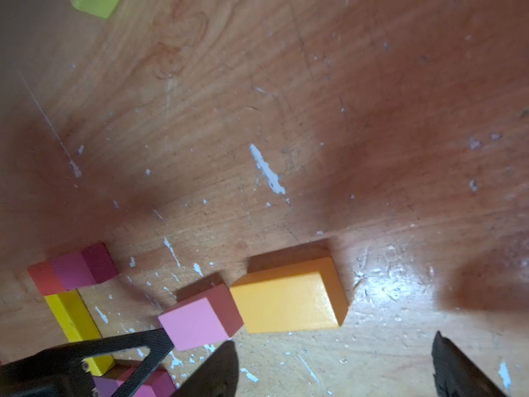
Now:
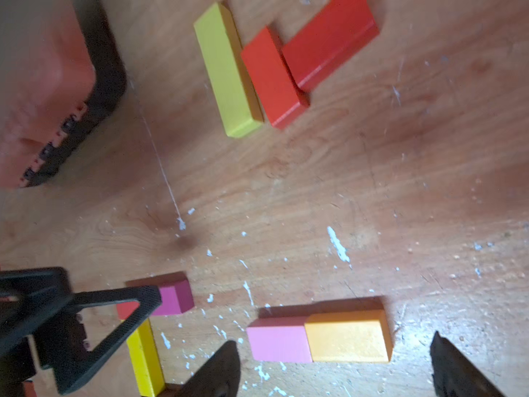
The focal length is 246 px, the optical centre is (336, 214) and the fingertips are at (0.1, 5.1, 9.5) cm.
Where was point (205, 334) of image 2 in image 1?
[138, 305]
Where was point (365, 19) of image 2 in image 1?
out of view
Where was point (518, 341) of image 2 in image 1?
out of view
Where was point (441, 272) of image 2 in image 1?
[416, 194]
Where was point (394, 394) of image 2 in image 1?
[360, 362]
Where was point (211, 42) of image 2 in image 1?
out of view
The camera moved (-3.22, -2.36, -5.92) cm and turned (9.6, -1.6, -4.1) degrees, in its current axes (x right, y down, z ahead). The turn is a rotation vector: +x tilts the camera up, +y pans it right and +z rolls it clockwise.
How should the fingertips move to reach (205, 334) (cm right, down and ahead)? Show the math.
In image 1: (138, 305)
Lens distortion: small
Without the rotation = (138, 305) rotated by (-9.6, 1.6, 4.1) degrees = (127, 337)
Parallax in x = 127 - 205 = -78 px
Pixels from centre = 127 - 336 = -209 px
Depth = (focal length * move right - pixels from centre * move ahead) / parallax = (246 * (-3.22) - (-209) * (-5.92)) / (-78) = (-792.12 - 1237.28) / (-78) = -2029.4 / (-78) = 26.0 cm
Right of the camera ~ -13.9 cm
Down from the camera ~ 11.8 cm
From the fingertips = (right, down, depth) - fingertips = (-13.9, 11.8, 26.0) - (0.1, 5.1, 9.5) = (-14.0, 6.7, 16.5) cm
If I closed now, would that point be between the fingertips? no
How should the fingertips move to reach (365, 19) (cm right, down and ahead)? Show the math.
In image 1: out of view, so can't triangulate
Depth by eye ~ 14.6 cm
Right of the camera ~ 1.7 cm
Down from the camera ~ -10.8 cm
From the fingertips = (right, down, depth) - fingertips = (1.7, -10.8, 14.6) - (0.1, 5.1, 9.5) = (1.6, -15.9, 5.1) cm
If I closed now, would that point be between the fingertips? no
